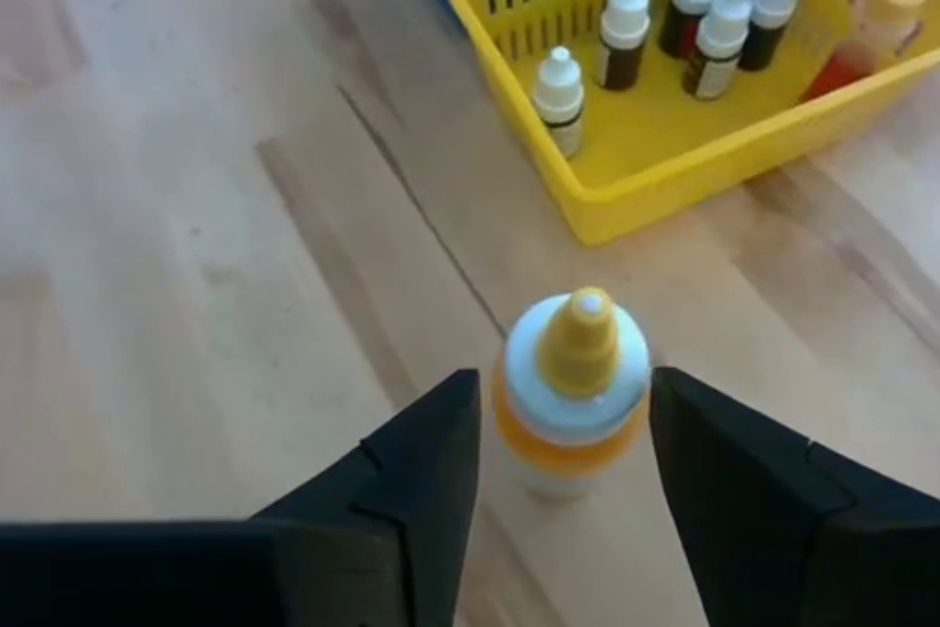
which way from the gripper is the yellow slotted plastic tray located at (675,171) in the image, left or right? Right
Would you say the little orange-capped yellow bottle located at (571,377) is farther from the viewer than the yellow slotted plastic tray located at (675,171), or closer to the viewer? Closer
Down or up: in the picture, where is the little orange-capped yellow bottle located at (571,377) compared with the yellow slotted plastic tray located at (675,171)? Down
